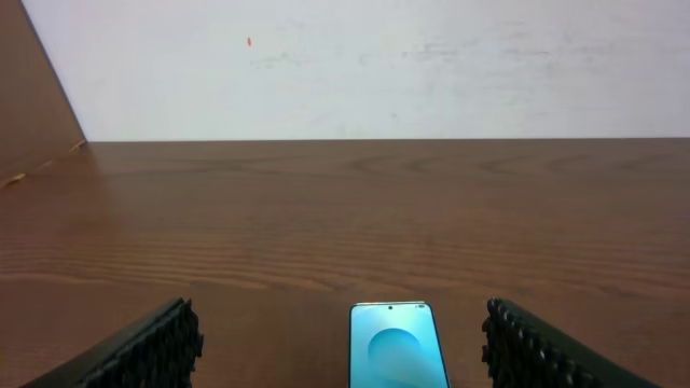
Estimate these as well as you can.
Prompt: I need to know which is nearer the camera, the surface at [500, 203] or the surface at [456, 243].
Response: The surface at [456, 243] sits closer.

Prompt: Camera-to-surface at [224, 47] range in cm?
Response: Roughly 56.2 cm.

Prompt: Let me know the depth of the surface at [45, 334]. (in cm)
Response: I'd estimate 29.4 cm.

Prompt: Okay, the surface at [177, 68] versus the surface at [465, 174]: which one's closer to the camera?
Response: That's the surface at [465, 174].

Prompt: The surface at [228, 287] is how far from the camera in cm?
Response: It's roughly 33.3 cm from the lens.

